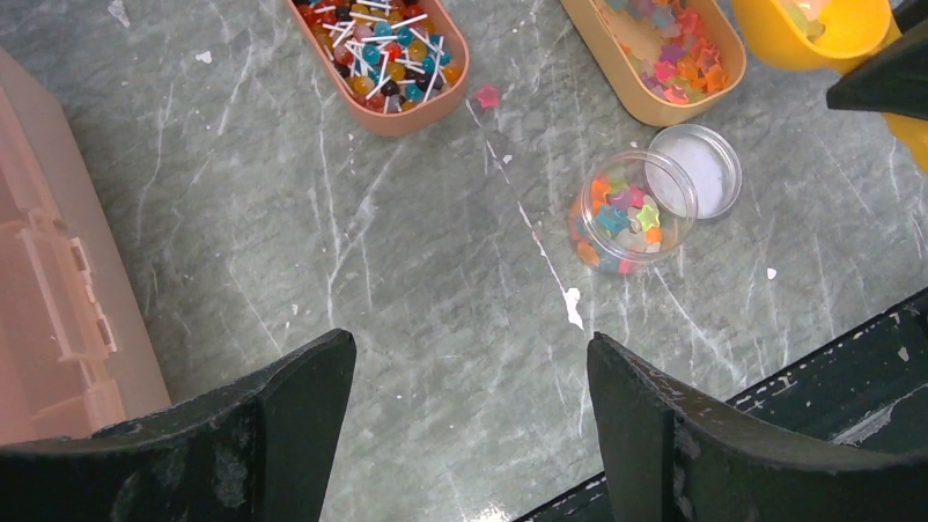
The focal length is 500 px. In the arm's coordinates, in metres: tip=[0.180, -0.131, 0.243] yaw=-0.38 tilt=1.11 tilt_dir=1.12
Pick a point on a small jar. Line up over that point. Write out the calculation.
Small jar: pixel (635, 205)
Going straight down, the gripper lands at: (441, 370)
Gap right in the image ≈ 0.149 m
Gap up in the image ≈ 0.128 m
Image right, in the arm's axes = (cos(yaw), sin(yaw)) = (cos(-0.38), sin(-0.38)) = (0.929, -0.371)
Image up, in the arm's axes = (-sin(yaw), cos(yaw)) = (0.371, 0.929)
Move = gap right · image right + gap up · image up = 0.149 · (0.929, -0.371) + 0.128 · (0.371, 0.929) = (0.186, 0.064) m
New position = tip + move = (0.180, -0.131) + (0.186, 0.064) = (0.366, -0.067) m
Length of the move = √(0.186² + 0.064²) = 0.197 m
Lined up before the move (within 0.02 m)? 0.197 ≥ 0.02, so no
